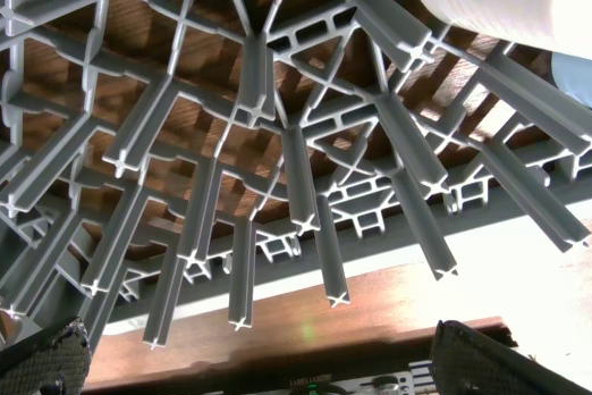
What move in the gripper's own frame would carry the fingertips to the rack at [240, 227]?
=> Left 1.4 cm, down 4.6 cm, forward 14.6 cm
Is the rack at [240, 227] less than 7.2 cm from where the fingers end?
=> No
